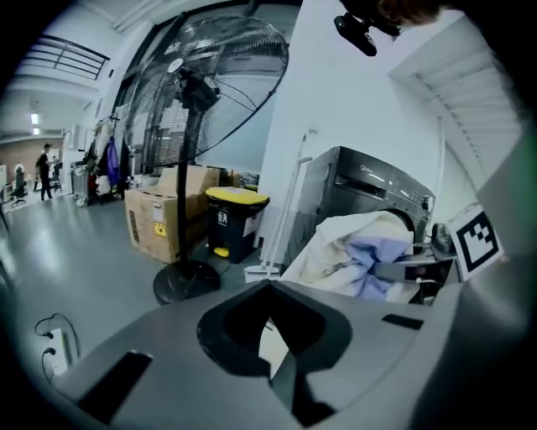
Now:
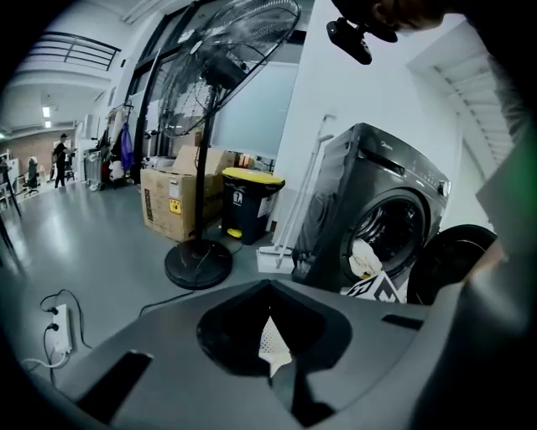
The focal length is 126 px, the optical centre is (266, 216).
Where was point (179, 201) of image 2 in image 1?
[164, 224]
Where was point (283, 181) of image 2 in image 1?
[267, 199]
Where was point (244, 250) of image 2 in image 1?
[232, 270]
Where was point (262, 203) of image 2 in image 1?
[247, 223]
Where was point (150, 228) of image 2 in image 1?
[137, 249]
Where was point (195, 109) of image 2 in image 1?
[179, 124]
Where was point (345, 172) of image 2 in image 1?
[323, 199]
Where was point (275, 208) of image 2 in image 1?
[261, 225]
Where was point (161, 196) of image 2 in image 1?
[145, 218]
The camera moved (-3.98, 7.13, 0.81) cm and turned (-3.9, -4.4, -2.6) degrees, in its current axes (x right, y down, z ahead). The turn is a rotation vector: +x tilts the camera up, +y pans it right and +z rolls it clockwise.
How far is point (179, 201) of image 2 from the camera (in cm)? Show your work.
Match in image 1: (164, 224)
Lens distortion: too large to triangulate
Depth ≈ 68.0 cm
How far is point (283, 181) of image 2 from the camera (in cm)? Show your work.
Match in image 1: (267, 199)
Lens distortion: small
Corrected for the turn = (267, 199) rotated by (3.9, 4.4, 2.6) degrees = (278, 190)
Parallax in y = 190 - 181 = 9 px, too small to triangulate
Depth ≈ 100.5 cm
